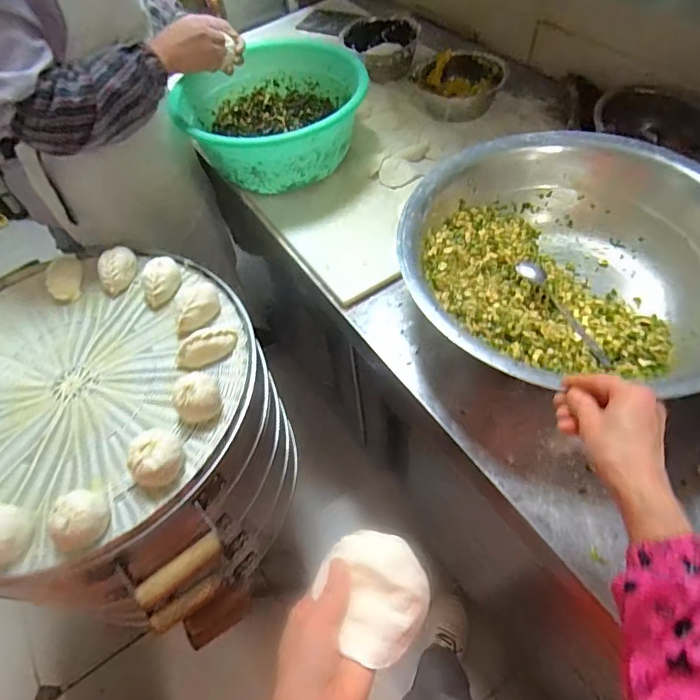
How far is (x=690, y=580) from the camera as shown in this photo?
0.999 ft

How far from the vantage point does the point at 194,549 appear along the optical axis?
0.59m

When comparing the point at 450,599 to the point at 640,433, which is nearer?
the point at 640,433

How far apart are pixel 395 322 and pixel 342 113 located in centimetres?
38.1

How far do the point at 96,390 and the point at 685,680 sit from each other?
0.74 meters

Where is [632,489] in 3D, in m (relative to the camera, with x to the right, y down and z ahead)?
(0.209, 0.103, 0.355)

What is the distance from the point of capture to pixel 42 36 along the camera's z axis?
667 millimetres

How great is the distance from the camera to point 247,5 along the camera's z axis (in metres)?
1.28

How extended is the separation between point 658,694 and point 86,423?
2.314 ft

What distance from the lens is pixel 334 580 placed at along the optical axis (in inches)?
15.49

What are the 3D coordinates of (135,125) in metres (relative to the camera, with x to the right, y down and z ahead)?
(-0.339, -0.354, 0.758)

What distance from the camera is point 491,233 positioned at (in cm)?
76.2

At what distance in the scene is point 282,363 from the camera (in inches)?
64.46

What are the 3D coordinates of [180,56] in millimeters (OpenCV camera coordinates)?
(-260, -450, 737)

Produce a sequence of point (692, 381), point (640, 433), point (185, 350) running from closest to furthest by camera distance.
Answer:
1. point (640, 433)
2. point (692, 381)
3. point (185, 350)

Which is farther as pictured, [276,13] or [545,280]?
[276,13]

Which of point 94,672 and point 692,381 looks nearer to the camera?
point 692,381

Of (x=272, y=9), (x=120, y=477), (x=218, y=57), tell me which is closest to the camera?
(x=120, y=477)

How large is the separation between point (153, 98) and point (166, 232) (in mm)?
244

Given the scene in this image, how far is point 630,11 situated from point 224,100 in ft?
2.64

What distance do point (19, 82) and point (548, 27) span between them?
1.00m

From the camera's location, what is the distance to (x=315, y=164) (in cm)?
87.7

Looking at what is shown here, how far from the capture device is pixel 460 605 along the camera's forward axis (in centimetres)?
120.2
